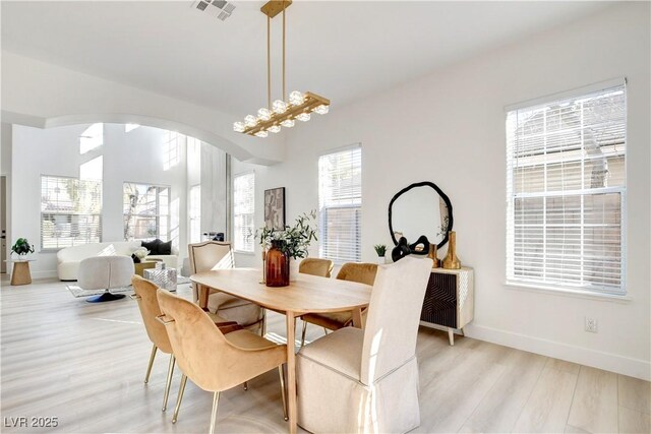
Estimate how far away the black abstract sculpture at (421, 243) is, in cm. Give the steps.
Endpoints: (409, 245), (430, 245)
Physical span ~ 23.4 cm
Span in the image = 430 - 409 = 21 px
Focal length ~ 320 px
Depth = focal length * physical span / span in the image = 320 * 23.4 / 21 = 356.6 cm
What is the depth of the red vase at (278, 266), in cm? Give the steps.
Endpoints: (277, 239), (277, 287)
Physical span ~ 35.1 cm
Span in the image = 287 - 239 = 48 px
Depth = focal length * physical span / span in the image = 320 * 35.1 / 48 = 234.0 cm
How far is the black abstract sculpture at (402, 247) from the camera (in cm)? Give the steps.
Endpoints: (391, 255), (409, 244)
Physical span ~ 23.8 cm
Span in the image = sqrt((409 - 391)**2 + (255 - 244)**2) = 21 px
Depth = focal length * physical span / span in the image = 320 * 23.8 / 21 = 362.7 cm
